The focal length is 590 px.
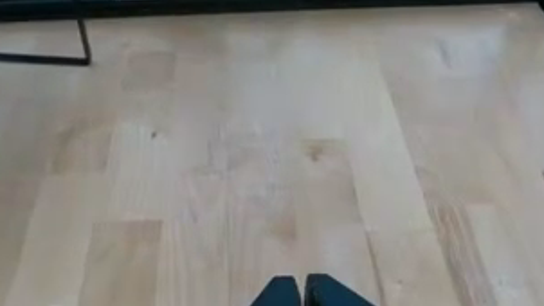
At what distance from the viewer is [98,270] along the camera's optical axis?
1.219ft

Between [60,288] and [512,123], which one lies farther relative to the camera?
[512,123]

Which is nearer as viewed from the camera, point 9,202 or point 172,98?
point 9,202

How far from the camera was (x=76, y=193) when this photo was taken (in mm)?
422

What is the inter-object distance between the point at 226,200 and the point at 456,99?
0.224 meters

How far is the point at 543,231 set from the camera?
40.1 centimetres

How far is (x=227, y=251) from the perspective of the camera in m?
0.385

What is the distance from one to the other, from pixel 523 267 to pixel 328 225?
0.127 metres

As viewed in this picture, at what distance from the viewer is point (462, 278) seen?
1.220ft

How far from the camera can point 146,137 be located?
470 millimetres

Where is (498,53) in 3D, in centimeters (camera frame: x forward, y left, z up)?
(56.4, -21.0, 9.2)

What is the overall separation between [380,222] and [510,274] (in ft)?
0.289

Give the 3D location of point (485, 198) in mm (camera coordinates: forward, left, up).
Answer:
(424, -152, -33)

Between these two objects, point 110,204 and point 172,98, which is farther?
point 172,98

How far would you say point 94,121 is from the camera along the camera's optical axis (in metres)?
0.485

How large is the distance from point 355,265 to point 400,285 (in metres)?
0.031

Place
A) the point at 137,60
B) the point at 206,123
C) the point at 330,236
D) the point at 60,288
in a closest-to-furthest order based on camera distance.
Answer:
1. the point at 60,288
2. the point at 330,236
3. the point at 206,123
4. the point at 137,60

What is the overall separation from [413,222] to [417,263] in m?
0.036

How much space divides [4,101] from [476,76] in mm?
420

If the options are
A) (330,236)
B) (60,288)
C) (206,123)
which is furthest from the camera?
(206,123)

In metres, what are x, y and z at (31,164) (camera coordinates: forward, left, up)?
(0.444, 0.188, -0.009)

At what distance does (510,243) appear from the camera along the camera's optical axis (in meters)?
0.392

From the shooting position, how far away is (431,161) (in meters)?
0.452
